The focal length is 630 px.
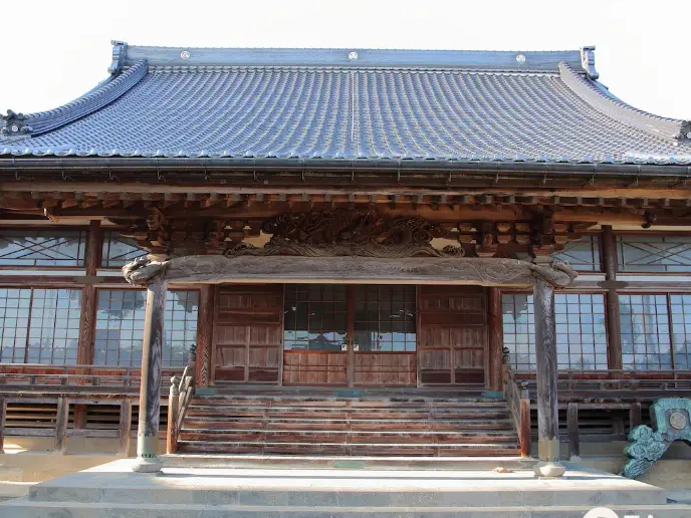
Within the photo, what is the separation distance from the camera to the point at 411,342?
40.1 feet

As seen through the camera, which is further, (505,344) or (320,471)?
(505,344)

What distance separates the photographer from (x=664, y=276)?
12197 millimetres

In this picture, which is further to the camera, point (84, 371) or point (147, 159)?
point (84, 371)

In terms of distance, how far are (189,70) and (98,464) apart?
11.0 metres

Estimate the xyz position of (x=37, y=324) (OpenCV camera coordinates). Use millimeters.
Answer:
(-5914, 1266, 12236)

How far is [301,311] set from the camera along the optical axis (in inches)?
485

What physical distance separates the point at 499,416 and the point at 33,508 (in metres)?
7.10

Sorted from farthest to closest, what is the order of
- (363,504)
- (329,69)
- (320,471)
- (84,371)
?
(329,69)
(84,371)
(320,471)
(363,504)

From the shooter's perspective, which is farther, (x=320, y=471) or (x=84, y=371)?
(x=84, y=371)

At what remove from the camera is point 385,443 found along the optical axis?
10125 mm

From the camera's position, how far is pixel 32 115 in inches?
449

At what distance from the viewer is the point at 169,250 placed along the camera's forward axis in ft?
29.8

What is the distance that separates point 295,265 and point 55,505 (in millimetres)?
4087

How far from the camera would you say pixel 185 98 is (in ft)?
49.5

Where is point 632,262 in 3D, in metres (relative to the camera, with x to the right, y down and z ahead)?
(5.62, 0.07, 12.33)

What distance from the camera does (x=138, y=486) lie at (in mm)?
7509

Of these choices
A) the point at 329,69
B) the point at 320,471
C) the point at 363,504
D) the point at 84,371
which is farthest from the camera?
the point at 329,69

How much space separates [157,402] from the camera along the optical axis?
8.82 meters

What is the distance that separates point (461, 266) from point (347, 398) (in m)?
3.77

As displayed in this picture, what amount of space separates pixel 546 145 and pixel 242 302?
620 centimetres

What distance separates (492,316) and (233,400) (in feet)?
16.5

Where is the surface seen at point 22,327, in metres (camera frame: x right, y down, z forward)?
(-6.20, 1.32, 12.23)
